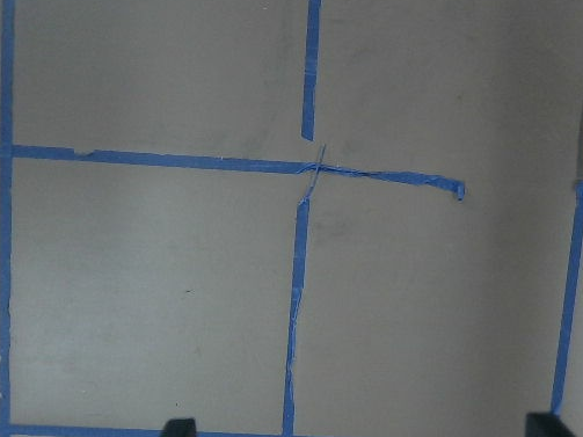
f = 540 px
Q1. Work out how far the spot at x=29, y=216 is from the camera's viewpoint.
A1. Close to 17.8 inches.

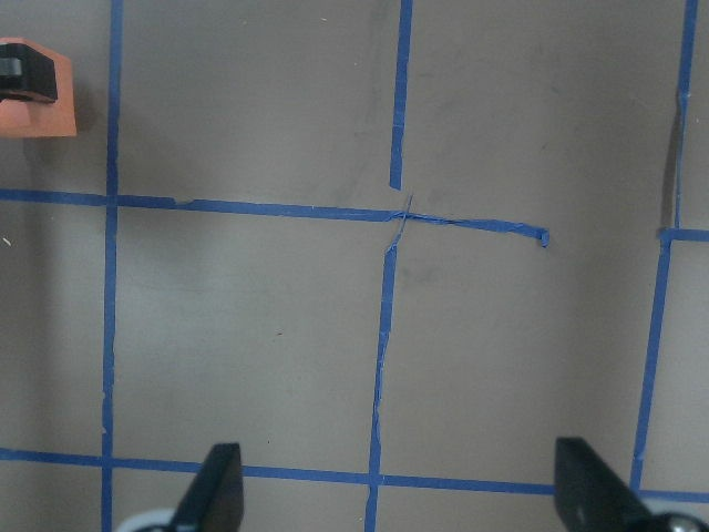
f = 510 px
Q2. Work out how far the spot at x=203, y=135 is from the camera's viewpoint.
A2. Close to 17.2 inches.

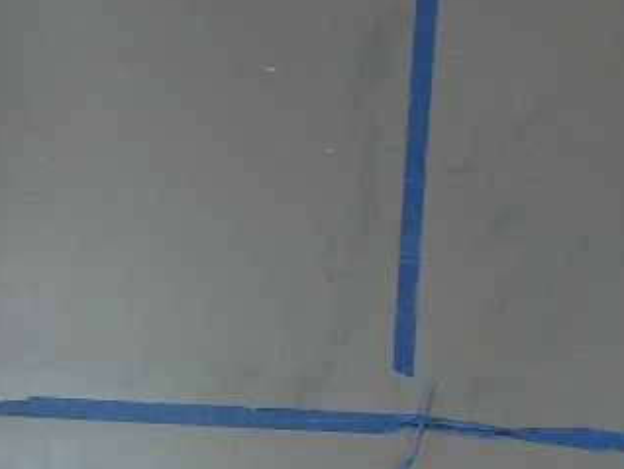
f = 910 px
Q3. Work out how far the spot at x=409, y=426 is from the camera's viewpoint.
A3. Close to 16.4 inches.

